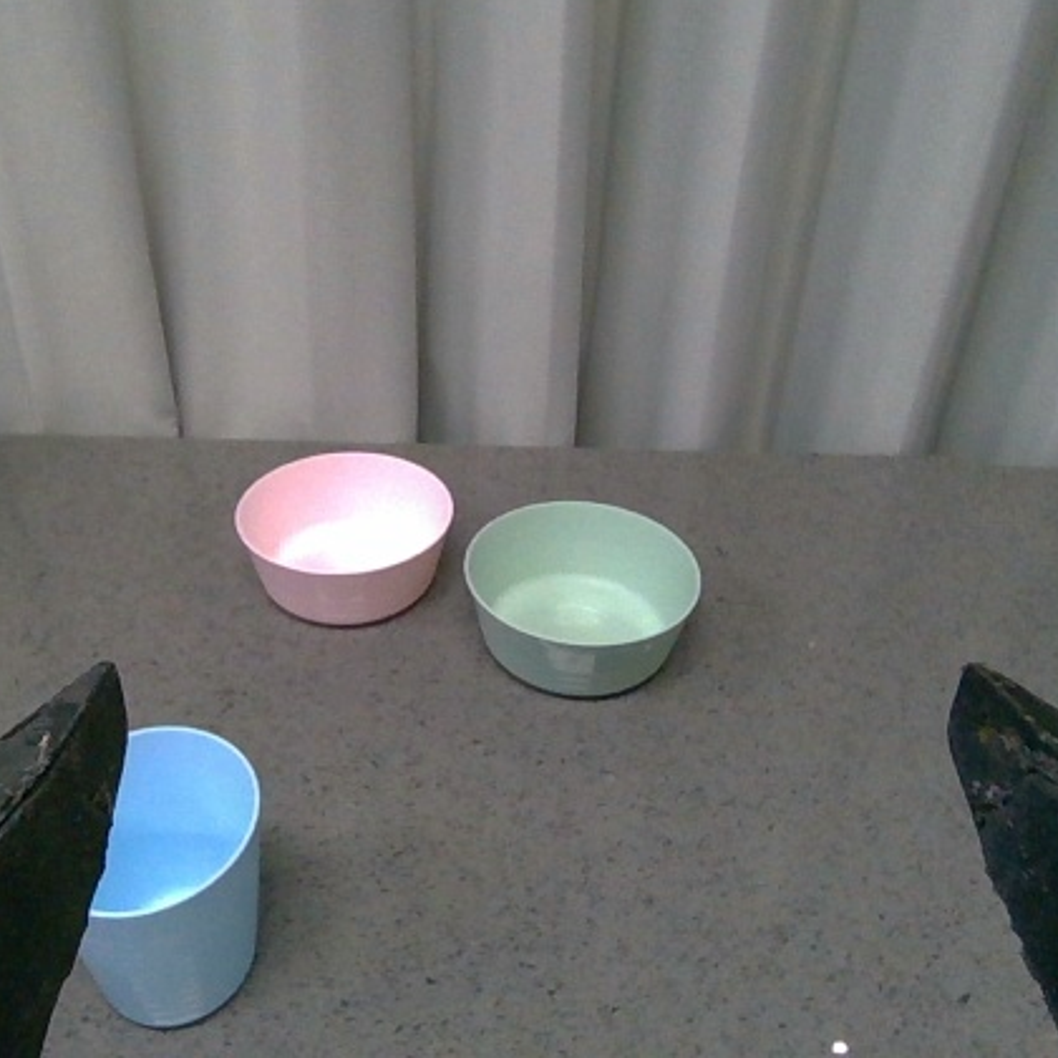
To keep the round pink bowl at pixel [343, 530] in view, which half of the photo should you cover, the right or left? right
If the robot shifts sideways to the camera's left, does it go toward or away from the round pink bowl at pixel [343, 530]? toward
